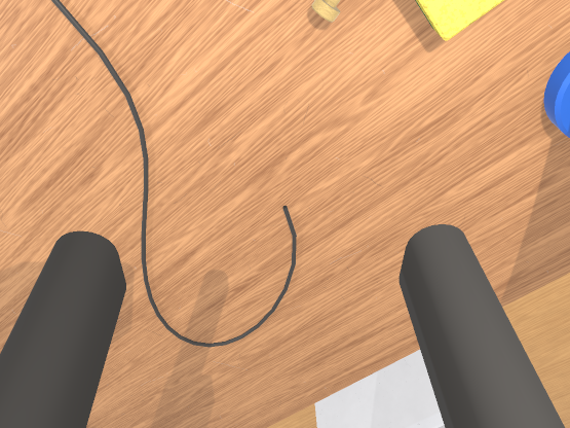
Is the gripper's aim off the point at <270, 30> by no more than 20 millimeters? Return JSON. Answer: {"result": false}
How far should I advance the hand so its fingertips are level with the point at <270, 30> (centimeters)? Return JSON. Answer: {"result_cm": 26.5}
